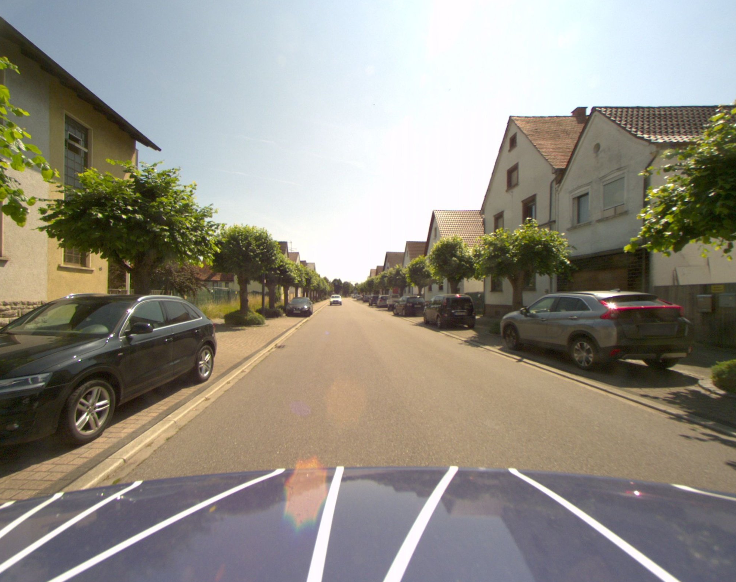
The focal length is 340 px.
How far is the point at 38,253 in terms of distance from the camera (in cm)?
807

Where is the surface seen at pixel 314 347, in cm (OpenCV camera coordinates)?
(-178, 184, 1076)

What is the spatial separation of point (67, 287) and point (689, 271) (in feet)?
62.9

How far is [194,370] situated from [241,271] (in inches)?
409

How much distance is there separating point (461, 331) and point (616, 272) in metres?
6.13

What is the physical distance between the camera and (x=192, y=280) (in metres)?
15.6

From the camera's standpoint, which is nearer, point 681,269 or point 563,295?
point 681,269

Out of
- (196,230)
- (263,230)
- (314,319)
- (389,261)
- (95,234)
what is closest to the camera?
(95,234)

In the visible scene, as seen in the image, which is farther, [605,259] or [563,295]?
[563,295]

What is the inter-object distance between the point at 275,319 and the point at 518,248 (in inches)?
587

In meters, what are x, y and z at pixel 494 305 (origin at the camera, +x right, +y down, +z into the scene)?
(8.12, 1.01, 22.91)

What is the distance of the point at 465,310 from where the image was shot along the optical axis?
52.1ft

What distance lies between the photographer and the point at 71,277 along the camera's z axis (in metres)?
9.12

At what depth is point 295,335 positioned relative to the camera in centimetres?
1399

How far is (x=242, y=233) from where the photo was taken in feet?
50.7

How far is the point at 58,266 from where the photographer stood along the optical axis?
8687mm

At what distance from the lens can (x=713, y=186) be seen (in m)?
5.53

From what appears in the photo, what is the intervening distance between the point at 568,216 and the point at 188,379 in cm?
1667

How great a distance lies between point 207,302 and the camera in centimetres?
2293

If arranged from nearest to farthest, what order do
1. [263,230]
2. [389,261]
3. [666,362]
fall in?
[666,362] < [263,230] < [389,261]

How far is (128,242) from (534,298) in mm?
18051

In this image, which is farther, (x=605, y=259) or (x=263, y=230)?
(x=263, y=230)

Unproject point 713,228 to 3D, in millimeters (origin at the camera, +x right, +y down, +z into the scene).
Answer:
(5113, -925, 5524)
